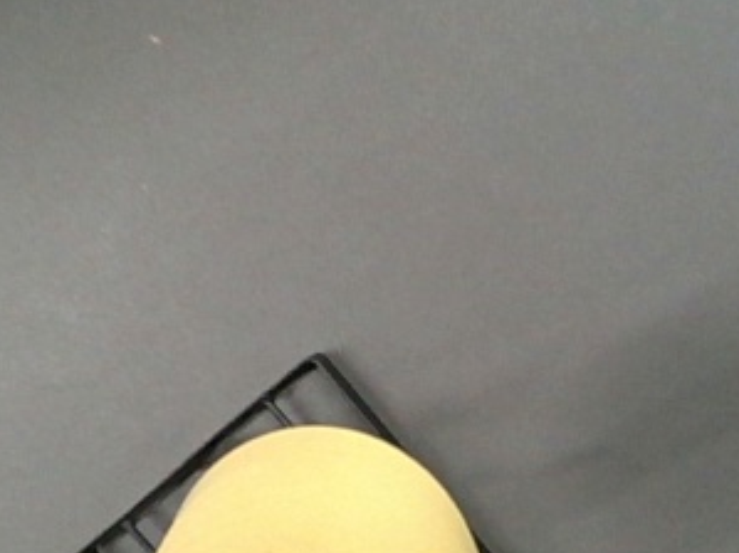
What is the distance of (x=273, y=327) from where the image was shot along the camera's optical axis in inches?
14.48

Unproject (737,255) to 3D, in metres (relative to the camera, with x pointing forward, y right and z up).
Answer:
(0.342, 0.129, 0.007)

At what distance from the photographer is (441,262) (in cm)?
35.7

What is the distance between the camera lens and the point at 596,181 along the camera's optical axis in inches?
13.66

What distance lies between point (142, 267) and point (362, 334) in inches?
3.56

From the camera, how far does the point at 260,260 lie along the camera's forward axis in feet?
1.203

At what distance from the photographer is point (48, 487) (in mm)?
386

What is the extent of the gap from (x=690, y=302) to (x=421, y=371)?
0.328 ft

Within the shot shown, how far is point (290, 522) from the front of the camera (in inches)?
5.95

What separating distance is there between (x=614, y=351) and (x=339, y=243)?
108 mm

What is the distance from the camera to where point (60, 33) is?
0.372 meters

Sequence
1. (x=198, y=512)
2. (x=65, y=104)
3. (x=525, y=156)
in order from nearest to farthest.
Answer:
(x=198, y=512) < (x=525, y=156) < (x=65, y=104)

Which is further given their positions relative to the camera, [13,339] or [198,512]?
[13,339]

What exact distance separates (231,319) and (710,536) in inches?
7.76

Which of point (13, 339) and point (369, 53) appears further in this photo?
point (13, 339)

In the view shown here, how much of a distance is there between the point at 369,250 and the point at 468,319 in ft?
0.147

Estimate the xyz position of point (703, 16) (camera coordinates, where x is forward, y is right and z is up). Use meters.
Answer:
(0.338, 0.114, 0.089)

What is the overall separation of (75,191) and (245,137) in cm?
7.2

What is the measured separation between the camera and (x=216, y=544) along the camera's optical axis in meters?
0.147

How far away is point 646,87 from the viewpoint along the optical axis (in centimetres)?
34.3

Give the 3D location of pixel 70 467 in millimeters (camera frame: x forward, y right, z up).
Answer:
(384, -123, -79)

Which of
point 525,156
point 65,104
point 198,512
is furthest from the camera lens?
point 65,104
